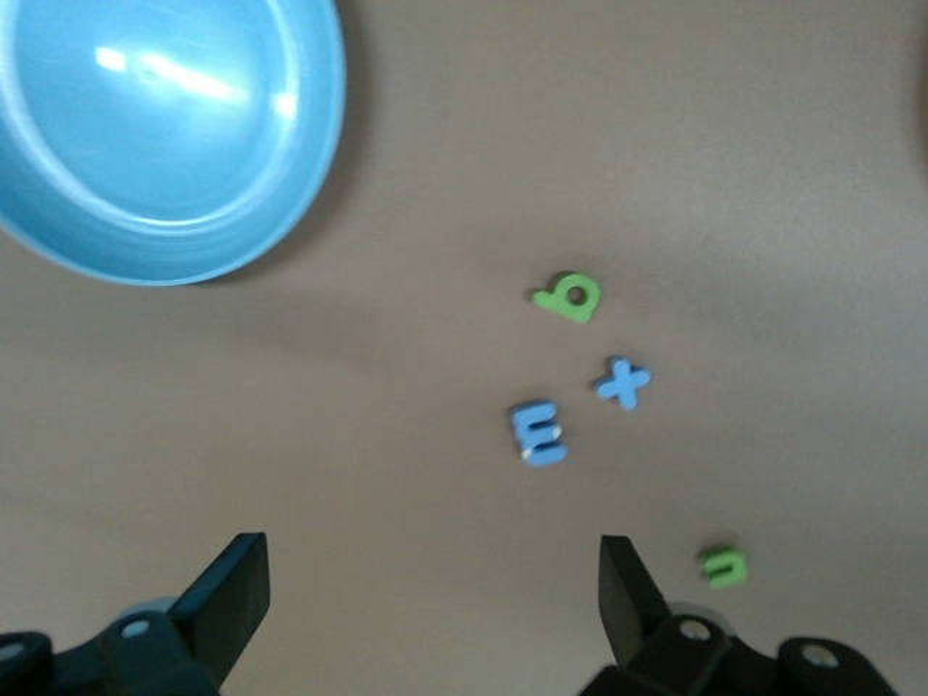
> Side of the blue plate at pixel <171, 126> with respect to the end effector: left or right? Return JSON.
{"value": "left"}
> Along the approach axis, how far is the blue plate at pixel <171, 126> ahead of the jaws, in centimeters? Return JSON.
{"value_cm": 12.5}
